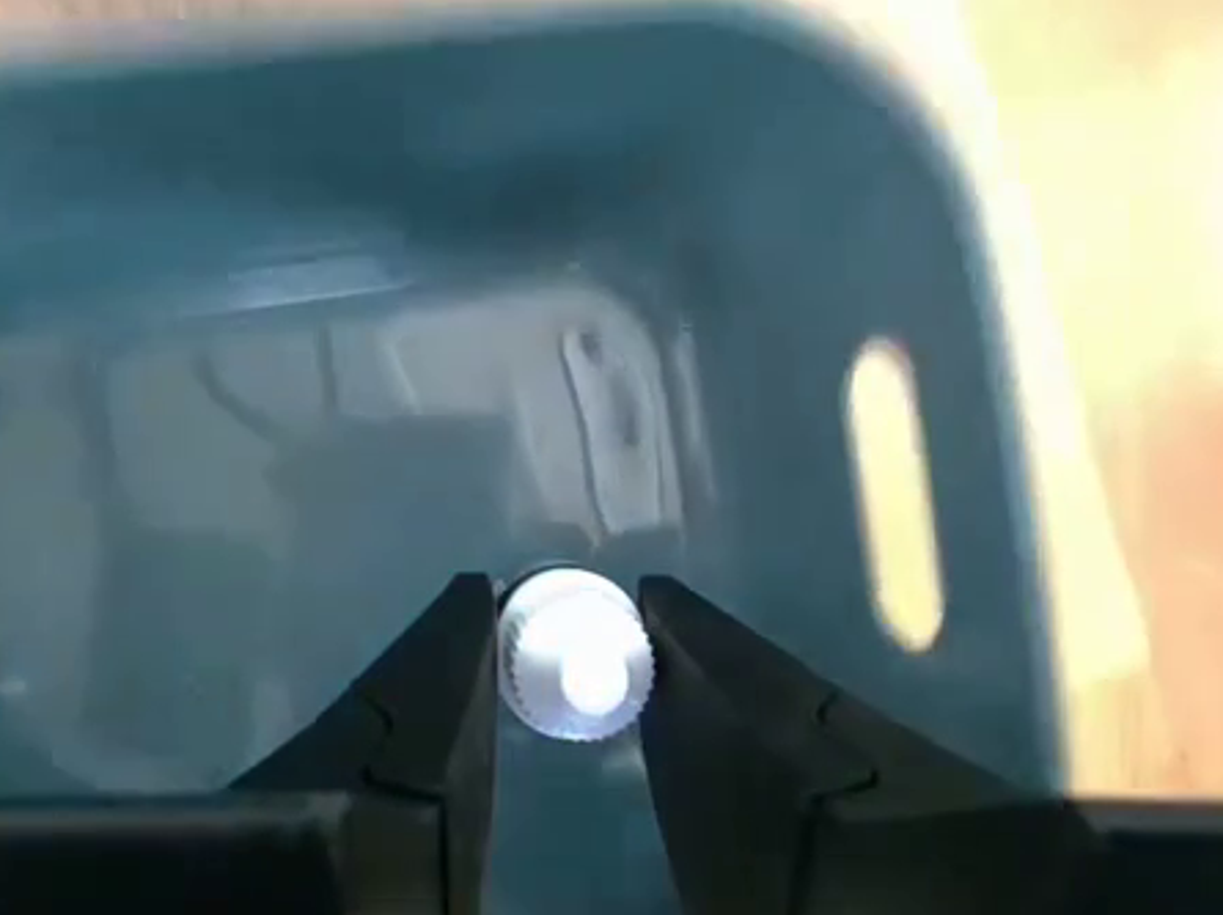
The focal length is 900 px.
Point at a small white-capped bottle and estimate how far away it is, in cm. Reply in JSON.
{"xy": [570, 658], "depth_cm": 9.1}
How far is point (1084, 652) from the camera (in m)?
0.148
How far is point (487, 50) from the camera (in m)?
0.083
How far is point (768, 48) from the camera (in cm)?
8.4
